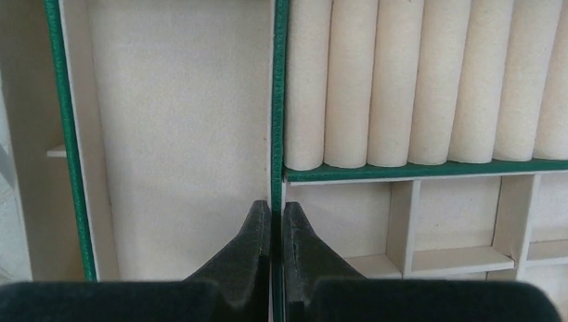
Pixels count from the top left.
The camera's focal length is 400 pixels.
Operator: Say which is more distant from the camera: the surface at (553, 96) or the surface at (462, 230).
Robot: the surface at (462, 230)
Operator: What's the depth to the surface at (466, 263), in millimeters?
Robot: 168 millimetres
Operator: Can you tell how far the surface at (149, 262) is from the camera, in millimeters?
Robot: 156 millimetres
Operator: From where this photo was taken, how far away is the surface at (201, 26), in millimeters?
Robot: 134 millimetres
